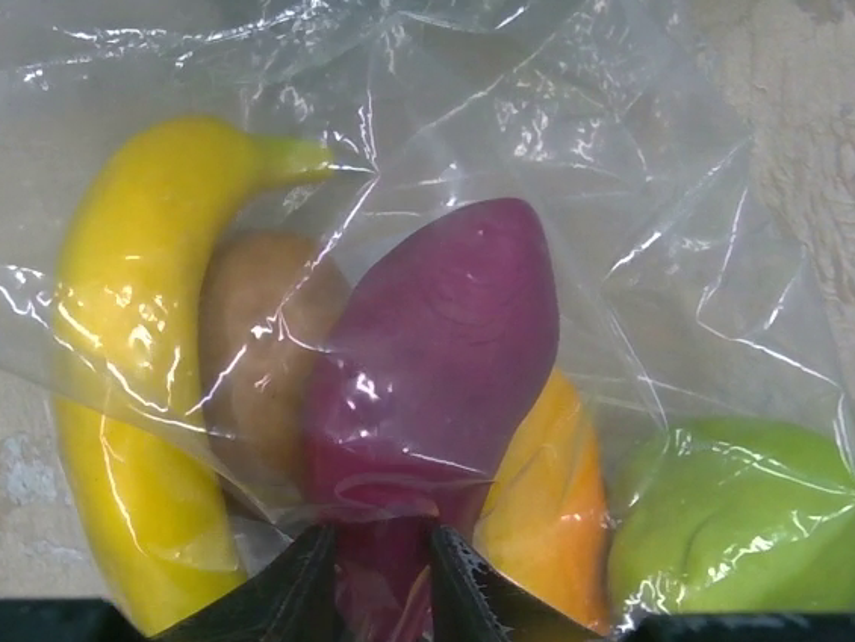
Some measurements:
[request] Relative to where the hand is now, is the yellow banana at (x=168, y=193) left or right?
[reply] left
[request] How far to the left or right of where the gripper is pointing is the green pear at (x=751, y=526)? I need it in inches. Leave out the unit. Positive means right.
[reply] +4
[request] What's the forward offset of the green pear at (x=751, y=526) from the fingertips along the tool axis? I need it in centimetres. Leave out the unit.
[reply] 1
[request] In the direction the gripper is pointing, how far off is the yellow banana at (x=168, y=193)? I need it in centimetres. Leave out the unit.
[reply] 6
